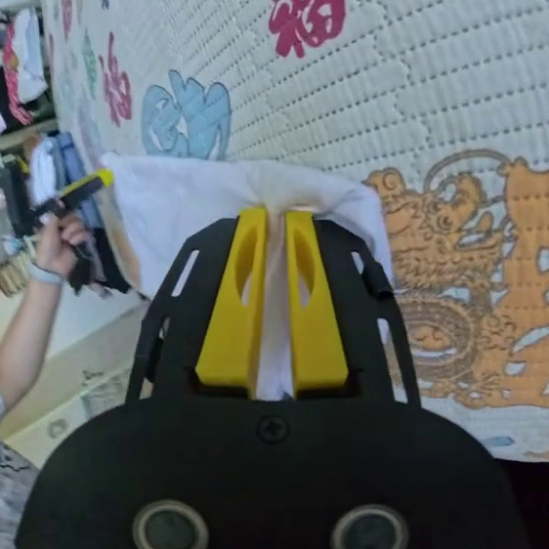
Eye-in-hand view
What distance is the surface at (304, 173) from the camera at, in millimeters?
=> 117
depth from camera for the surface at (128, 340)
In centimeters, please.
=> 203
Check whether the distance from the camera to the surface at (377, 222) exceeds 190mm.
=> No.
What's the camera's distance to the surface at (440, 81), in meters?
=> 0.06
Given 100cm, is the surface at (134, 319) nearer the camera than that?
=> No.
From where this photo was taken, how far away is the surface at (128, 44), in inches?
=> 6
